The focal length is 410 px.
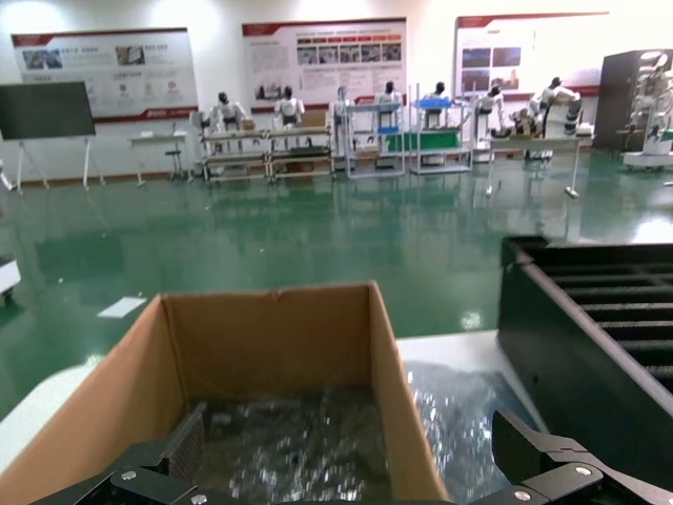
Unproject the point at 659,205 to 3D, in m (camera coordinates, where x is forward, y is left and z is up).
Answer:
(4.078, -3.261, 0.450)

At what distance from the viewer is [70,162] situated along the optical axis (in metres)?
6.529

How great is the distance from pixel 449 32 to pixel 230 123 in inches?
144.38

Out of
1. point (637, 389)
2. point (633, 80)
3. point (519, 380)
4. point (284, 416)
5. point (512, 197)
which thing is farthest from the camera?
point (633, 80)

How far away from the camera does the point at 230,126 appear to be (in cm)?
654.6

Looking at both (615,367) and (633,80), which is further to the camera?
(633,80)

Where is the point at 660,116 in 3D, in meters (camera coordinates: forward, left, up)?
(5.494, -4.405, 1.810)

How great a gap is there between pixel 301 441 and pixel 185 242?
358.2 cm

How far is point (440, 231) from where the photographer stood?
3678mm

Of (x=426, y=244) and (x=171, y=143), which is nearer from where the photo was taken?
(x=426, y=244)

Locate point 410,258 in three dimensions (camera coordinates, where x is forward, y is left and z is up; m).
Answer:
(3.104, -0.577, -0.057)

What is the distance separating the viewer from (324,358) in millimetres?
486

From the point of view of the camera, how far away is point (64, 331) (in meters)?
2.295

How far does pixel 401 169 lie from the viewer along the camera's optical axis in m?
6.551

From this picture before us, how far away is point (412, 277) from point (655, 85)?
5.346 metres

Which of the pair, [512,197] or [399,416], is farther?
[512,197]

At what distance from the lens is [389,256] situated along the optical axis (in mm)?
3178

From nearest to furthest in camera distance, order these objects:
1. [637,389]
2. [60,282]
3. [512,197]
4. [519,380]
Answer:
[637,389] → [519,380] → [60,282] → [512,197]

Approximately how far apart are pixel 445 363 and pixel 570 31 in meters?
7.550

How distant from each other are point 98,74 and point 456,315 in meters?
6.556

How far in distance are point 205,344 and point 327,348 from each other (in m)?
0.141

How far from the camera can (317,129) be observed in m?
6.364

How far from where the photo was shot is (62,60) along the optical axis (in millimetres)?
6124
